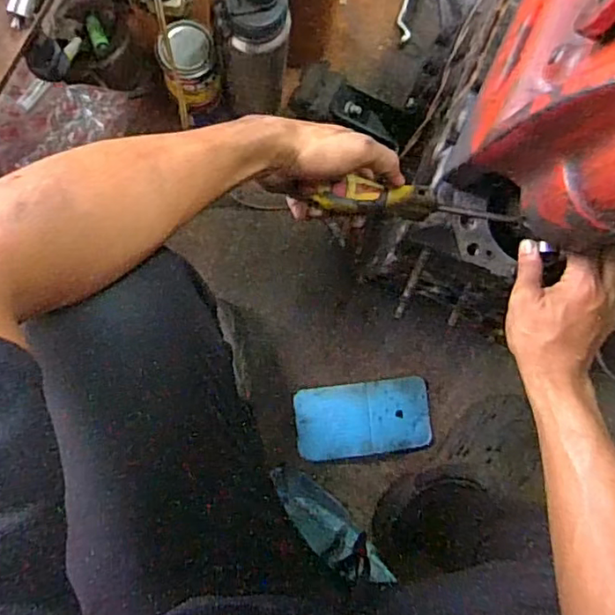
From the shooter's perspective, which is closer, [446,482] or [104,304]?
[104,304]

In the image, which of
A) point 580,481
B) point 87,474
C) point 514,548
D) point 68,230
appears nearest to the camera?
point 68,230

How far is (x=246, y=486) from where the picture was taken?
1.593 feet

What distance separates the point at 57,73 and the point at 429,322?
53.6 centimetres

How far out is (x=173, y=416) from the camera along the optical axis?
0.436m

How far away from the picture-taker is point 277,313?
0.818 m

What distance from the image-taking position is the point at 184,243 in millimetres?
816

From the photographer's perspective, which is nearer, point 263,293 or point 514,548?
point 514,548

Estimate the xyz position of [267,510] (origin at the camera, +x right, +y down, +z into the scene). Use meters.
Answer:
(-0.035, 0.177, 0.504)

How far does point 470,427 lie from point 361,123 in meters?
0.437

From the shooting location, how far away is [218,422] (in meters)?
0.471

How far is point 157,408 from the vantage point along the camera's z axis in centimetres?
42.5

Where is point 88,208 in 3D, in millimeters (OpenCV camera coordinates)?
(-121, -55, 320)

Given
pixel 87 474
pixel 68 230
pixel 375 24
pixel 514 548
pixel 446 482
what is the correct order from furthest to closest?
1. pixel 375 24
2. pixel 446 482
3. pixel 514 548
4. pixel 87 474
5. pixel 68 230

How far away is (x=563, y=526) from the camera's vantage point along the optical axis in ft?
1.405

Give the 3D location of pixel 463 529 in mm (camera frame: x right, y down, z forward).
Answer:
(200, 285, 744)

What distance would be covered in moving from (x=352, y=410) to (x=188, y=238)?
0.334 meters

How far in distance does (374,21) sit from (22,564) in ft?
2.840

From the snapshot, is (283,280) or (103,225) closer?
(103,225)

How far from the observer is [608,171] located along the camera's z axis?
14.28 inches

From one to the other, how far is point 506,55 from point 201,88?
1.229 ft

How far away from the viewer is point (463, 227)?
0.532 metres

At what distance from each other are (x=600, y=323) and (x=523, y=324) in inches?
2.31
